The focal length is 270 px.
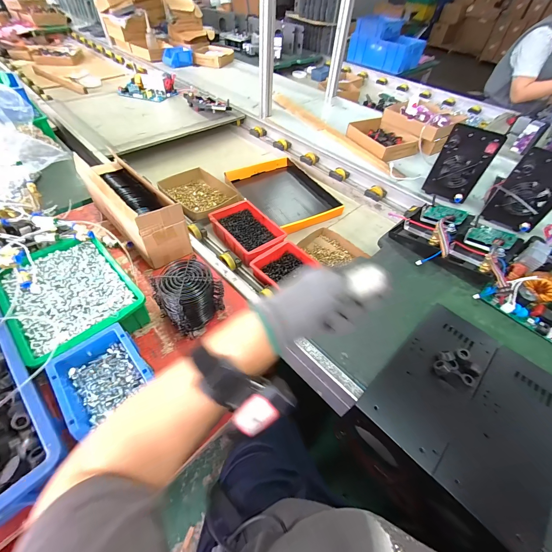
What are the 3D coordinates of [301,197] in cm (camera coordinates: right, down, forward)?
(8.7, -26.9, 93.4)

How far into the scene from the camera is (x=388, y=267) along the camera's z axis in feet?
2.064

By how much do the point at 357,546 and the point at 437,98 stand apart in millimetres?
1997

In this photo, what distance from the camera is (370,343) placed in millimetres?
495

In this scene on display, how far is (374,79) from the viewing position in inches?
66.35

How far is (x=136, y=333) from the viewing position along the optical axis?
0.500 metres

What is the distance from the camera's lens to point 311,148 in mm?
1025

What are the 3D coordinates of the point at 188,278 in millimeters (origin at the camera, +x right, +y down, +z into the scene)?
(-150, 4, 464)

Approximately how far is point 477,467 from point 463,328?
22.7 centimetres

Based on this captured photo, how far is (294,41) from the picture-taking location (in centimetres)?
174.7

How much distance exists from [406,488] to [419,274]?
41.0 cm

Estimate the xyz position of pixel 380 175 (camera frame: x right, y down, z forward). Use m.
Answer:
(0.344, -0.332, 0.894)

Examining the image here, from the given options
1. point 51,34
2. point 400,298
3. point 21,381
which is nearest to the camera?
point 21,381

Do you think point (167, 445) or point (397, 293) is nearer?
point (167, 445)

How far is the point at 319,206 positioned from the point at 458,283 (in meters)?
0.467

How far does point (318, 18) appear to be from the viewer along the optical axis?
69.73 inches

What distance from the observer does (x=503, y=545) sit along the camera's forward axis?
324 millimetres

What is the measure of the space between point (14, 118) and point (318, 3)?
187.4 cm

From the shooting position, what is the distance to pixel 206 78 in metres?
1.447

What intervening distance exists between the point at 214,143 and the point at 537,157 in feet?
3.306

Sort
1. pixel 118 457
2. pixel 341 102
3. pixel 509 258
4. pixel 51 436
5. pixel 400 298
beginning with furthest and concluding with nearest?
pixel 341 102 → pixel 509 258 → pixel 400 298 → pixel 51 436 → pixel 118 457

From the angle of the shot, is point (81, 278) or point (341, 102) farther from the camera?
point (341, 102)

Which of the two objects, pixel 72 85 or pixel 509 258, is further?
pixel 72 85
